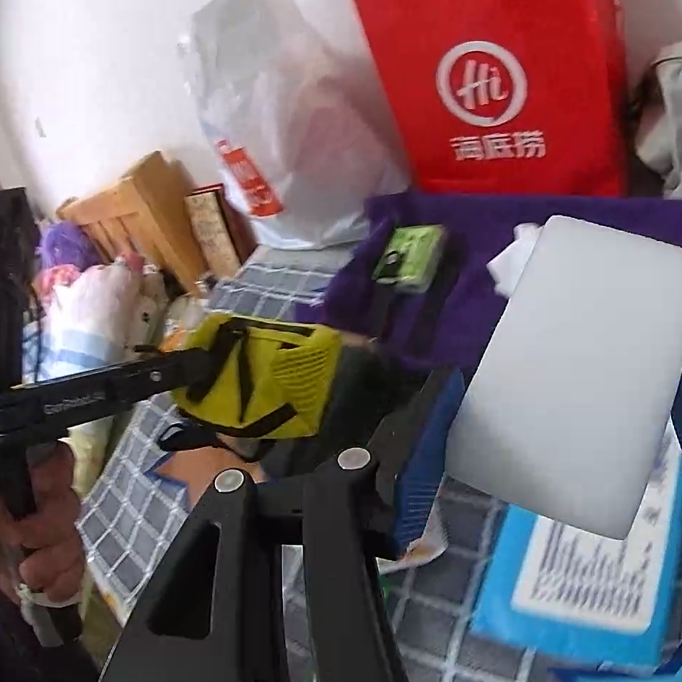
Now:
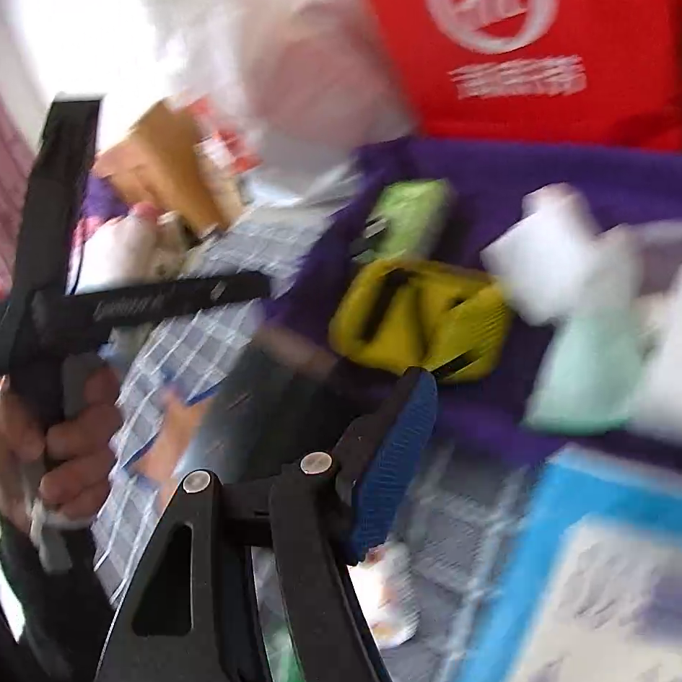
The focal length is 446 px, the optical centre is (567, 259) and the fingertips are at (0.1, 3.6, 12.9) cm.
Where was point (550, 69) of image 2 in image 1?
[524, 139]
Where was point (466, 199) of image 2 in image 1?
[458, 238]
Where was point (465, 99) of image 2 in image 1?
[460, 161]
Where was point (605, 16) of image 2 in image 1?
[565, 100]
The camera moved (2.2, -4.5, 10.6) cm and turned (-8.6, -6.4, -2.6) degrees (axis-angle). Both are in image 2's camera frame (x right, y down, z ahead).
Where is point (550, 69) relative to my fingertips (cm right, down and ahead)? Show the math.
In image 1: (524, 139)
Lens distortion: small
With the camera's turn undone = (524, 139) rotated by (8.6, 6.4, 2.6) degrees = (580, 63)
Parallax in x = 580 - 550 = 30 px
Pixels from centre = 580 - 567 = 13 px
Depth = (focal length * move right - pixels from centre * move ahead) / parallax = (446 * 2.2 - 13 * 10.6) / 30 = (981.2 - 137.8) / 30 = 843.4 / 30 = 28.1 cm
Right of the camera: about -1.2 cm
Down from the camera: about -12.8 cm
From the fingertips = (right, down, depth) - fingertips = (-1.2, -12.8, 28.1) - (0.1, 3.6, 12.9) = (-1.3, -16.4, 15.2) cm
Is that point where the fingertips would close? no
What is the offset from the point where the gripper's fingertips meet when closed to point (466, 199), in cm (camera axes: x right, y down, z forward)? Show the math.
In image 1: (458, 238)
Lens distortion: small
With the camera's turn undone = (458, 238) rotated by (8.6, 6.4, 2.6) degrees = (511, 167)
Parallax in x = 511 - 466 = 45 px
Pixels from centre = 511 - 567 = -56 px
Depth = (focal length * move right - pixels from centre * move ahead) / parallax = (446 * 2.2 - (-56) * 10.6) / 45 = (981.2 - (-593.6)) / 45 = 1574.8 / 45 = 35.0 cm
Right of the camera: about -8.1 cm
Down from the camera: about -4.8 cm
From the fingertips = (right, down, depth) - fingertips = (-8.1, -4.8, 35.0) - (0.1, 3.6, 12.9) = (-8.2, -8.4, 22.1) cm
Is that point where the fingertips would close? no
